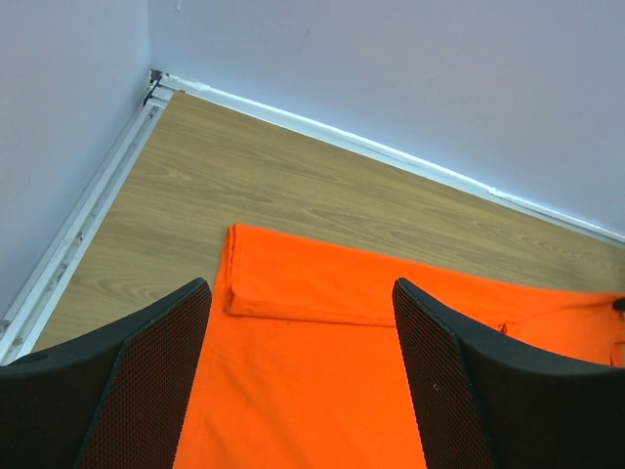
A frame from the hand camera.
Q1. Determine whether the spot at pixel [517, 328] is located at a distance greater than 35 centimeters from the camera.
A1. Yes

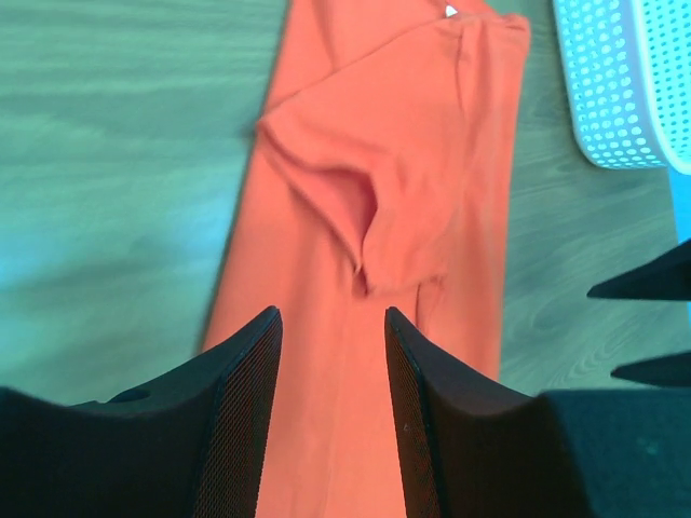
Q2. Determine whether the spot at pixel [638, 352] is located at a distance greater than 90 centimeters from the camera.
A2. No

